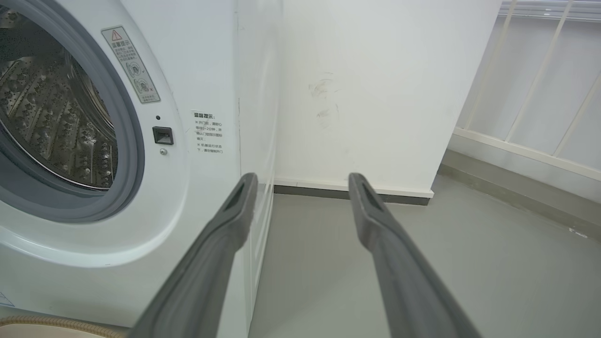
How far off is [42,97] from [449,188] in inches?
61.79

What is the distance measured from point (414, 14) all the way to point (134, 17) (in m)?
0.813

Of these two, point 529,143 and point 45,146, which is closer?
point 45,146

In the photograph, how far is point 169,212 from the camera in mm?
343

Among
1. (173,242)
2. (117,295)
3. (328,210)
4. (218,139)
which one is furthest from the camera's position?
(328,210)

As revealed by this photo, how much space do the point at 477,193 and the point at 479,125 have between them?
42.8cm

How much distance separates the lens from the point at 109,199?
0.339 m

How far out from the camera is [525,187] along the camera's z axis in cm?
112.1

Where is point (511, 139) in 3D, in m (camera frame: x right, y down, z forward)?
(1.152, -0.152, 1.221)

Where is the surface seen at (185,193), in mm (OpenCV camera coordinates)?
(-153, 35, 309)

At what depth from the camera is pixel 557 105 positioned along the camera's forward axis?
1.053 metres

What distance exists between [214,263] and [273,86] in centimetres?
56.0

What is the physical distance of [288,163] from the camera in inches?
39.09

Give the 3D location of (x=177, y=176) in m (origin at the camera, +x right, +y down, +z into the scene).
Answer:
(-0.167, 0.013, 0.316)

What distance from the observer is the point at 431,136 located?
902 millimetres

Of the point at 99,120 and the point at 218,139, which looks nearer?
the point at 218,139

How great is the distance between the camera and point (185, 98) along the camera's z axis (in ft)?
0.816

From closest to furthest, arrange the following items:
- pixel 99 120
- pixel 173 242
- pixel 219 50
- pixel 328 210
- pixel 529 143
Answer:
1. pixel 219 50
2. pixel 173 242
3. pixel 99 120
4. pixel 328 210
5. pixel 529 143

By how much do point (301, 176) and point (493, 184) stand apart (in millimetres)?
972

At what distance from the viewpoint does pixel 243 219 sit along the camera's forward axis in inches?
3.51

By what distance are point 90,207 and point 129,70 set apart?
0.240 m

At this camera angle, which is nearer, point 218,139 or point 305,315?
point 218,139

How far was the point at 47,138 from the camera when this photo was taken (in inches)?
21.00
